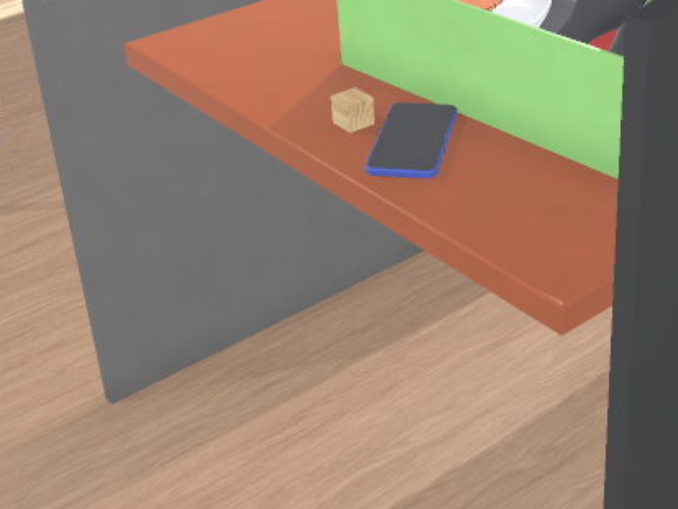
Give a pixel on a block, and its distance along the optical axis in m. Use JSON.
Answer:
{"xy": [352, 109], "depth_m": 1.201}

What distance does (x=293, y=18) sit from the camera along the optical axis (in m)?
1.47

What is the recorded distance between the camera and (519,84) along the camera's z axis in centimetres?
114.7

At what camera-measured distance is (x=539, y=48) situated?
110.7cm

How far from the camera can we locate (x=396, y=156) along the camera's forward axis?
3.765ft

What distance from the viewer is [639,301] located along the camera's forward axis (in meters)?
0.86

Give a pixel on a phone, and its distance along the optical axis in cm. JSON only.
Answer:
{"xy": [412, 140], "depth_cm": 117.3}

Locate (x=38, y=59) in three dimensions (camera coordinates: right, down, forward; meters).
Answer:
(-0.399, -0.260, 1.666)

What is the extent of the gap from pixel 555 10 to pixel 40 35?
0.72 metres

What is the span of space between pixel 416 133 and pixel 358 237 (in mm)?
982

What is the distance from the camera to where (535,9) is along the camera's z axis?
4.260ft

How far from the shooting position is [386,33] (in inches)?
50.00

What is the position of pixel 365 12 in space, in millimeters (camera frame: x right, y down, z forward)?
(27, -255, 1283)

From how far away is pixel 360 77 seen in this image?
4.326 ft
